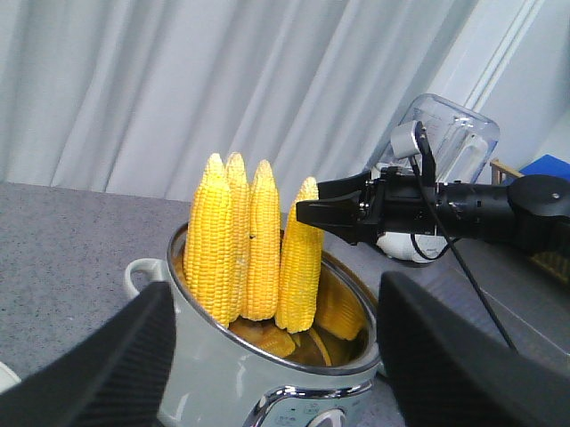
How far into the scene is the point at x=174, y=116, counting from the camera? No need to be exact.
Estimated at 29 inches.
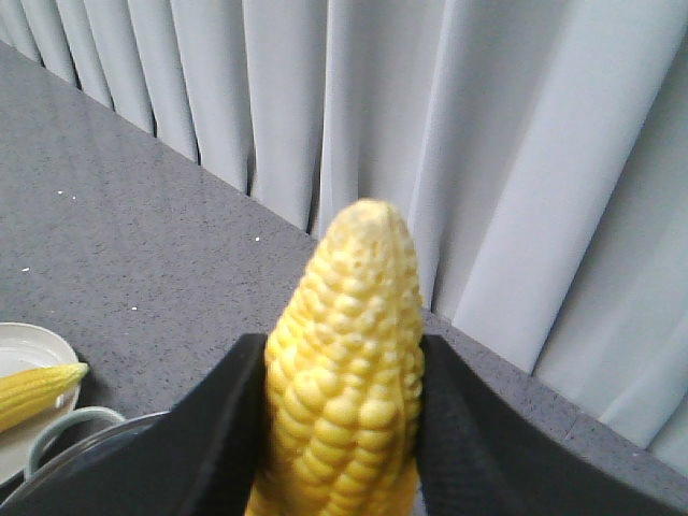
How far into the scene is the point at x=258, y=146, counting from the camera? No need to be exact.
Estimated at 29 inches.
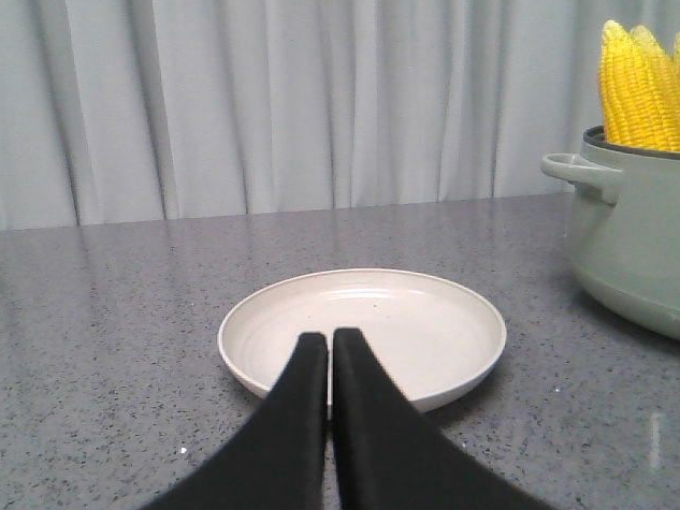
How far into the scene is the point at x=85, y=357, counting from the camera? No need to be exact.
Estimated at 16 inches.
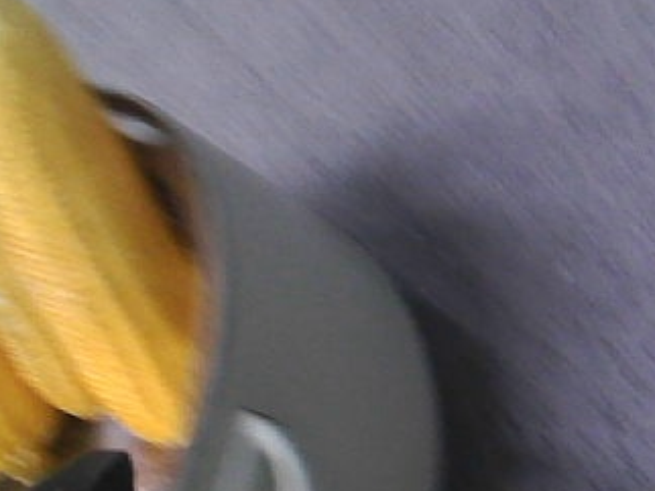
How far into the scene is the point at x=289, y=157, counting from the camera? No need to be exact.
Estimated at 21 inches.
